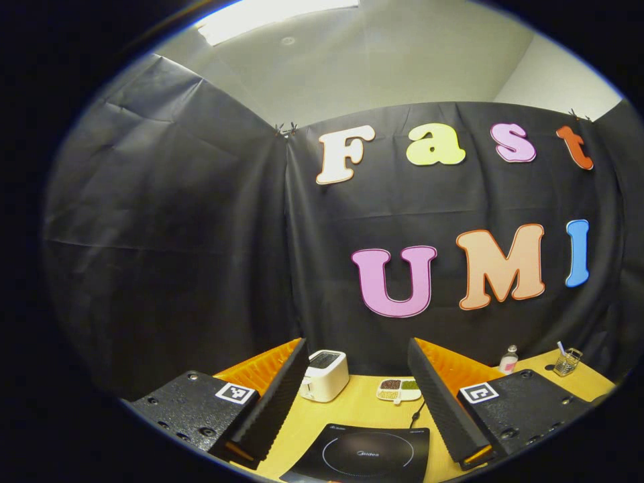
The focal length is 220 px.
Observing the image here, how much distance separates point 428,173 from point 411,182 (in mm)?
80

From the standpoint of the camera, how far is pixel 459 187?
2.042 ft

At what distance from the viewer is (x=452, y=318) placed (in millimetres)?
612

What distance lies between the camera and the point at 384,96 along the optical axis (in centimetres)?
82.9

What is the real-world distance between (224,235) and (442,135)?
2.933 ft

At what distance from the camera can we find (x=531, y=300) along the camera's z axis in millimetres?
452

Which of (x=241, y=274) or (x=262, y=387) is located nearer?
(x=262, y=387)

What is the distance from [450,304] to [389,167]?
626mm

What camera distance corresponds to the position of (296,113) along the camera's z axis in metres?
1.054

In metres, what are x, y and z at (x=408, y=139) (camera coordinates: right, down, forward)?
(0.332, -0.480, 0.732)

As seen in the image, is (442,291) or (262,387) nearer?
(262,387)

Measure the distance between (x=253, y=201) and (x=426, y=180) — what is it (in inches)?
25.38

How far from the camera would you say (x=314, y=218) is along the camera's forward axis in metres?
0.905

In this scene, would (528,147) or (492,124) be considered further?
(492,124)

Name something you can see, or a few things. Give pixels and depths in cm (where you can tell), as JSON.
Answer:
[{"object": "small dish", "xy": [399, 389], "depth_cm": 54.9}, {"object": "toaster", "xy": [325, 374], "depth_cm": 54.6}, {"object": "cooktop", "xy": [365, 456]}]

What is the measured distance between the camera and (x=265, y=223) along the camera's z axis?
32.56 inches

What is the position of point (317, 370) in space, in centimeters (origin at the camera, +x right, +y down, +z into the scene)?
(-3.3, 45.3, 55.8)

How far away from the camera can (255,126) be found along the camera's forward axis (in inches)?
31.10
